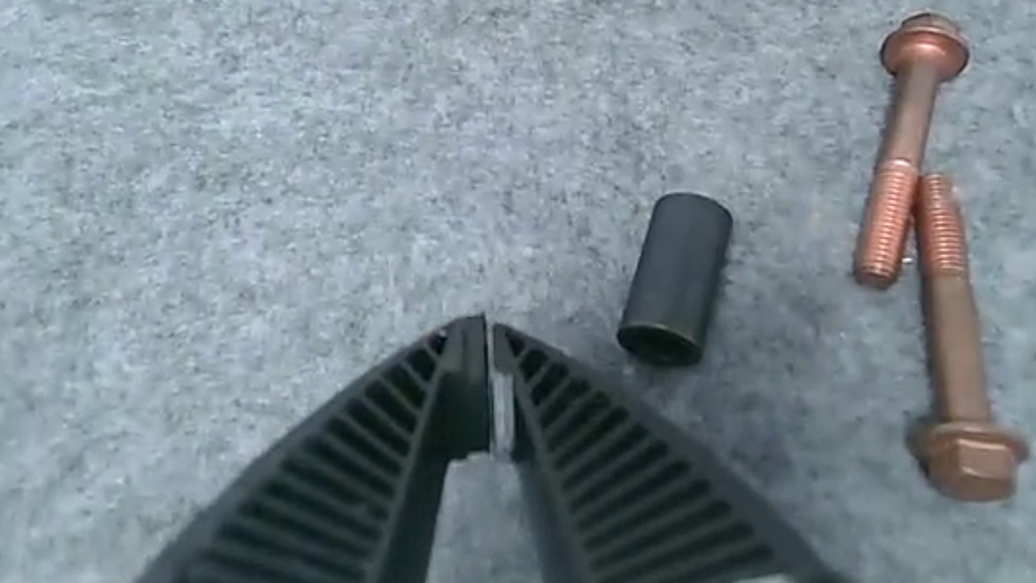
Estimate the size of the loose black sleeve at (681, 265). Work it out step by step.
True size ≈ 3.8 cm
Edges: (653, 364), (702, 194)
Size in pixels = √((702 - 653)² + (364 - 194)²) = 177 px
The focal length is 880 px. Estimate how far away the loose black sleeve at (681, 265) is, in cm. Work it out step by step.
Depth = focal length · true size / size in pixels = 880 · 3.8 / 177 = 18.9 cm
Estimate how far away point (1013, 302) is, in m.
0.196
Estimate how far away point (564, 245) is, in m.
0.203
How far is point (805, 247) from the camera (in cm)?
20.3
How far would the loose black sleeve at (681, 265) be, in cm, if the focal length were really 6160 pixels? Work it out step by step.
Depth = focal length · true size / size in pixels = 6160 · 3.8 / 177 = 132.2 cm
